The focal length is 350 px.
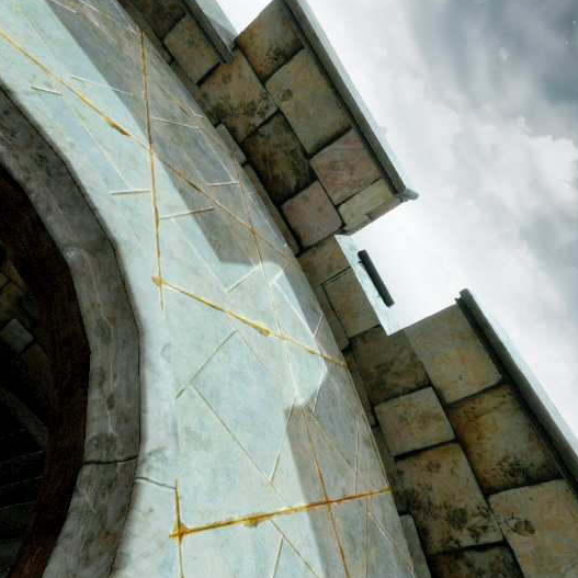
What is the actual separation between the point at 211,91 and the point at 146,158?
2048 millimetres

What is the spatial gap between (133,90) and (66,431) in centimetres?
268

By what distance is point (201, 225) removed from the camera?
271cm

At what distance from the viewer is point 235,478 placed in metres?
1.65

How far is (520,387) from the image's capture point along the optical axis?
294 centimetres

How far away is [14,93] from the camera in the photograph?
66.0 inches

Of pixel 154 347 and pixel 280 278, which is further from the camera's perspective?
pixel 280 278

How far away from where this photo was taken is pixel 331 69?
3804 mm

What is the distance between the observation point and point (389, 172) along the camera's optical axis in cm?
383

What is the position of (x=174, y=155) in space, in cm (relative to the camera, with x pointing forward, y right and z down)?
(296, -96, -111)

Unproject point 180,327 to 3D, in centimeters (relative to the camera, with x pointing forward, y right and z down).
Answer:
(189, -60, 21)

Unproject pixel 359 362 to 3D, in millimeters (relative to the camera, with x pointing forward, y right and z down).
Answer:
(3835, 762, 814)

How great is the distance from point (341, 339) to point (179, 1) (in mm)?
3908

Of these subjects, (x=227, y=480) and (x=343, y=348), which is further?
(x=343, y=348)

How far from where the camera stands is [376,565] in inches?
90.7

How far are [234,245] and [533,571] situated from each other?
10.6ft

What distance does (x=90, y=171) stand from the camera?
185cm

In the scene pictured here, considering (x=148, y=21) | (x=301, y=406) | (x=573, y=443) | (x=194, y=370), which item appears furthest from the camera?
(x=148, y=21)

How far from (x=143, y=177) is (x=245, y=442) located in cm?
182

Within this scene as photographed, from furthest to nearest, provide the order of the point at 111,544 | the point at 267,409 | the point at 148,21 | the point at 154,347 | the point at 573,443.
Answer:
the point at 148,21, the point at 573,443, the point at 267,409, the point at 154,347, the point at 111,544

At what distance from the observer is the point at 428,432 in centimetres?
323

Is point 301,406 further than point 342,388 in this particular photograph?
No

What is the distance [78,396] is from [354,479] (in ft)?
6.90
